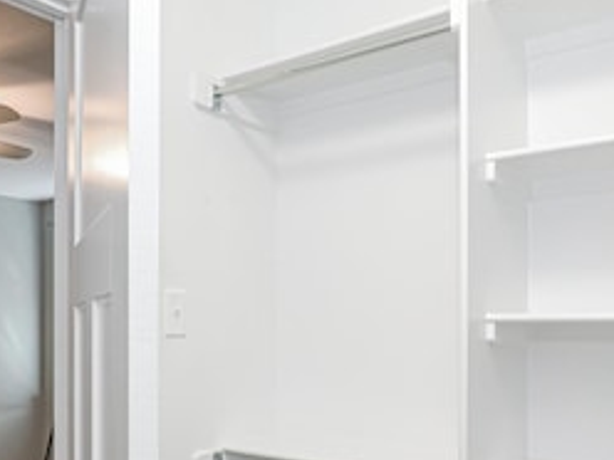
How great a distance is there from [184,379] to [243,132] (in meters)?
0.78

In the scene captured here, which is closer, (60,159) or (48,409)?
(60,159)

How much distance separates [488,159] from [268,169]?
81 cm

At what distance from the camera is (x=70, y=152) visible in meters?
1.61

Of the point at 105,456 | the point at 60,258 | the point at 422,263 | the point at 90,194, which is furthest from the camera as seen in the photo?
the point at 422,263

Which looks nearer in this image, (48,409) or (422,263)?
(422,263)

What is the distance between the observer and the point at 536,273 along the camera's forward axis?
1893 mm

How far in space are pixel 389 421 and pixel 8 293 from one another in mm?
4565

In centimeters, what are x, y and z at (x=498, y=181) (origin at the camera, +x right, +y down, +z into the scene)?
(42, -10, 173)

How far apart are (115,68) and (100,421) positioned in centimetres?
52

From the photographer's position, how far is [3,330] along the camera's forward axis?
5575 mm

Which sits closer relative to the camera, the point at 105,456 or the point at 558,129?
the point at 105,456

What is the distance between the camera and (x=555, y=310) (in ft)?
6.09

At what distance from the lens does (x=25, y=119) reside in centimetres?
388

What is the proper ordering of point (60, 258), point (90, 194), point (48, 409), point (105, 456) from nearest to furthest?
1. point (105, 456)
2. point (90, 194)
3. point (60, 258)
4. point (48, 409)

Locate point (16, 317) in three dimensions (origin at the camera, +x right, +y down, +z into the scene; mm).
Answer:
(-2465, 737, 5691)

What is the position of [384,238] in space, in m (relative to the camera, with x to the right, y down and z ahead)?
(0.21, 0.04, 2.11)

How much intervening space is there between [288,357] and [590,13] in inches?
46.4

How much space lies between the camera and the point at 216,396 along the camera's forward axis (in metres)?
1.98

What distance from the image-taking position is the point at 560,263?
1863mm

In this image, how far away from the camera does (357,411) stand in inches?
81.2

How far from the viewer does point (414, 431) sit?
1.96 metres

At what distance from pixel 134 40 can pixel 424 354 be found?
136 centimetres
